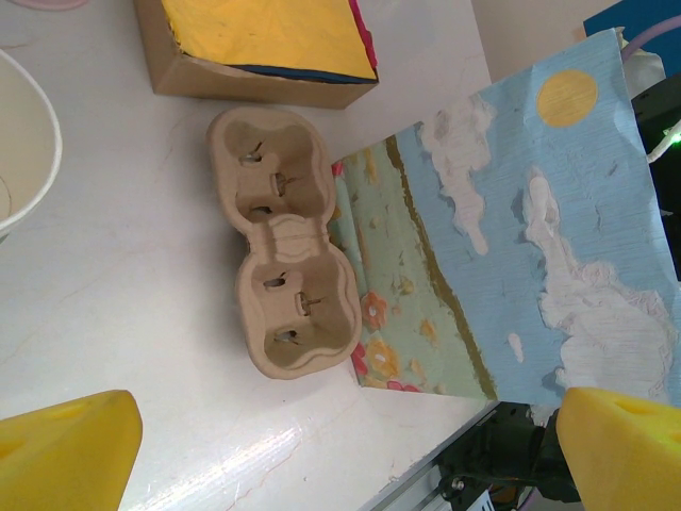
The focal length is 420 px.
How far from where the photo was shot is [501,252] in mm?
261

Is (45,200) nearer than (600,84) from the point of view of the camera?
No

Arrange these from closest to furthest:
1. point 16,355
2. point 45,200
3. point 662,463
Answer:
point 662,463, point 16,355, point 45,200

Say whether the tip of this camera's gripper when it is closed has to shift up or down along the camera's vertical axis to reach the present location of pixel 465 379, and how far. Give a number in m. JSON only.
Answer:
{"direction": "down", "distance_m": 0.057}

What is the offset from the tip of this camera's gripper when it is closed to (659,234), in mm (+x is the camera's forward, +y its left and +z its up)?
(109, -154, 45)

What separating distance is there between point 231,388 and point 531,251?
0.790ft

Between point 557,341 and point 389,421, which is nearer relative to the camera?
point 557,341

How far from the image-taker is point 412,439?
44.4 cm

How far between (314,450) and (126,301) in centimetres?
20.3

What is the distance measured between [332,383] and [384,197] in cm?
18.2

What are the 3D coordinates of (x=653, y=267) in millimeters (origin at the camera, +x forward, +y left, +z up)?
(206, -155, -6)

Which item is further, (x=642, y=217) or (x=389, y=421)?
(x=389, y=421)

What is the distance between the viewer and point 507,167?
248mm

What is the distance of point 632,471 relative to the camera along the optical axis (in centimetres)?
7.1

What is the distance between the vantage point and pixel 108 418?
83 millimetres

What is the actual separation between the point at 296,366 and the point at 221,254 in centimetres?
10.9

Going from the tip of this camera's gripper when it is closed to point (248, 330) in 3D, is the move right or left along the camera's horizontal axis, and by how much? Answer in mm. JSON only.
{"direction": "left", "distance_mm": 67}

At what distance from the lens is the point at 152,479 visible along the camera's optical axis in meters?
0.283

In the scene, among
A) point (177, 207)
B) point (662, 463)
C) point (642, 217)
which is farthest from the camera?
point (177, 207)

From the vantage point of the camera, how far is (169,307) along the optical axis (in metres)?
0.309

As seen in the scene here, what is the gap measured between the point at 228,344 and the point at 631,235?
10.99 inches

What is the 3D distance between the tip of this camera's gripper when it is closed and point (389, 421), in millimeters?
365

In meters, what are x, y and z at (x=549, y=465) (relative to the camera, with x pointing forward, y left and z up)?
(0.426, -0.214, -0.216)

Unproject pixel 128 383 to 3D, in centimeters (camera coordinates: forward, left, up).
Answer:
(28.4, 14.6, -8.8)

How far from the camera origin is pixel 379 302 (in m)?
0.348

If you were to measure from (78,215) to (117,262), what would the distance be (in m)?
0.040

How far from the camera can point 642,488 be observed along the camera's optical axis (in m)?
0.069
